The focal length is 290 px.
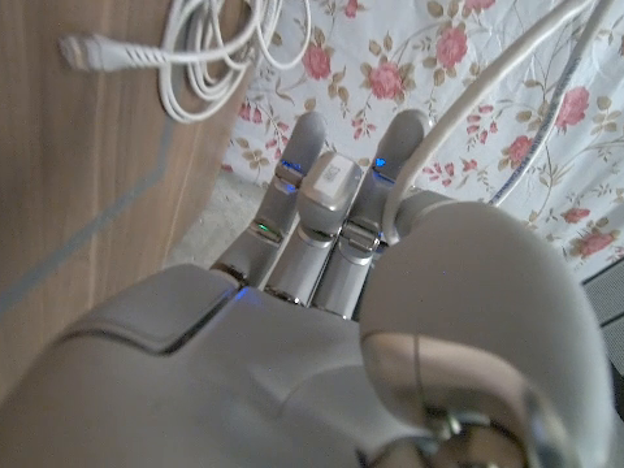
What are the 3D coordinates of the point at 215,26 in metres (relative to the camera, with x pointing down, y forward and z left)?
(-0.156, 0.250, 0.077)

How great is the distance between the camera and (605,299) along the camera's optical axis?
1.123 m

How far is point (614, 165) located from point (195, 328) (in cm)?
73.3

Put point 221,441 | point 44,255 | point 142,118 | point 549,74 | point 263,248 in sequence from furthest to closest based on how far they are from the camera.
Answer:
1. point 549,74
2. point 142,118
3. point 44,255
4. point 263,248
5. point 221,441

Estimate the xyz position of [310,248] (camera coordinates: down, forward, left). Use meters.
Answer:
(0.005, 0.106, 0.000)

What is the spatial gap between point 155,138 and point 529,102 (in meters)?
0.558

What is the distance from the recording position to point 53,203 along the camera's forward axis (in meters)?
0.193

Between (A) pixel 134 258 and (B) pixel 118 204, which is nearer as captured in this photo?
(B) pixel 118 204

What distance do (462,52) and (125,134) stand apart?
475 millimetres

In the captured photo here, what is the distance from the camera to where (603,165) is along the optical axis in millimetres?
492

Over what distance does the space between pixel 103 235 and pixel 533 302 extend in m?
0.316

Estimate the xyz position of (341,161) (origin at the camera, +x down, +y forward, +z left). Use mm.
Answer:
(-22, 95, -10)

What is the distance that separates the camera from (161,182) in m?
0.343

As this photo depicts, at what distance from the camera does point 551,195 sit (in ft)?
1.793

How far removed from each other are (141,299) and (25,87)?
0.436 ft

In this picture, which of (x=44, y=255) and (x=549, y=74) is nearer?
(x=44, y=255)

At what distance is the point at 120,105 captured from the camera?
0.687ft

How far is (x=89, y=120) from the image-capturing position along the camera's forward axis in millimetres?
188

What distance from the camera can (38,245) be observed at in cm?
19.8

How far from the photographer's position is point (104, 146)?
0.705 ft

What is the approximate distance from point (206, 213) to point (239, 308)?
595 millimetres

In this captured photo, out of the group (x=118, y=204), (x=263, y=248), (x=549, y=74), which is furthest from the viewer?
(x=549, y=74)

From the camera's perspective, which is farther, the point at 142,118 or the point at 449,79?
the point at 449,79
